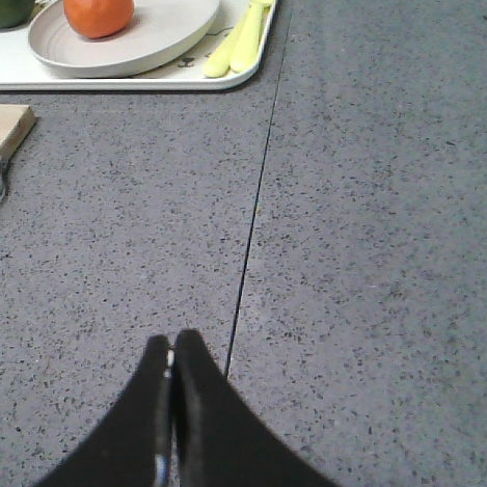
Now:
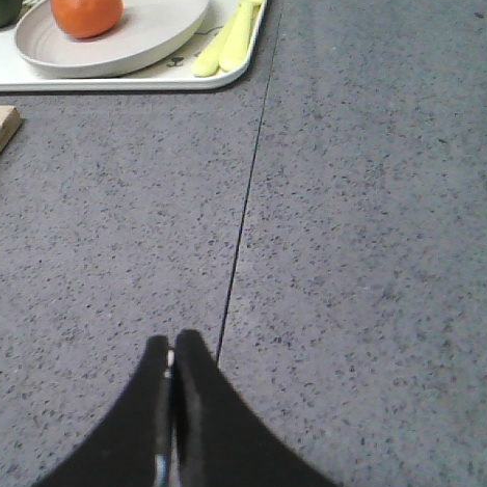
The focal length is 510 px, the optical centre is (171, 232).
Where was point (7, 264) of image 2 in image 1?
[26, 258]
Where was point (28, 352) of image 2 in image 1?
[48, 343]
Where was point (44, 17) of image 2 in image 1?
[56, 16]
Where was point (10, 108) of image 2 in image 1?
[25, 107]
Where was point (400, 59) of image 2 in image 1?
[408, 62]
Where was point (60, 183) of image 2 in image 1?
[75, 181]
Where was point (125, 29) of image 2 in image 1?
[136, 29]
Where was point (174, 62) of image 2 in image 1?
[185, 63]
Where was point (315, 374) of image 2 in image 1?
[324, 367]
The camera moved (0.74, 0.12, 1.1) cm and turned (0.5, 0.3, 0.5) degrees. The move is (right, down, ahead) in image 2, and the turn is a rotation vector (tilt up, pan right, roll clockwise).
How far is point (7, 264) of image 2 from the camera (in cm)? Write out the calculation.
Same point in image 1: (26, 258)
Lens distortion: small
With the camera's turn undone = (26, 258) rotated by (-0.5, -0.3, -0.5) degrees = (23, 264)
Shift in x = 23 - 7 = 16 px
Pixels from centre = 23 - 171 = -148 px
Depth = (focal length * move right - pixels from centre * move ahead) / shift = (510 * 0.74 - (-148) * 1.1) / 16 = (377.4 - (-162.8)) / 16 = 540.2 / 16 = 33.8 cm
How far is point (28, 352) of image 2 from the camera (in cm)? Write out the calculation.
Same point in image 1: (48, 343)
Lens distortion: small
With the camera's turn undone = (48, 343) rotated by (-0.5, -0.3, -0.5) degrees = (46, 349)
Shift in x = 46 - 28 = 18 px
Pixels from centre = 46 - 171 = -125 px
Depth = (focal length * move right - pixels from centre * move ahead) / shift = (510 * 0.74 - (-125) * 1.1) / 18 = (377.4 - (-137.5)) / 18 = 514.9 / 18 = 28.6 cm
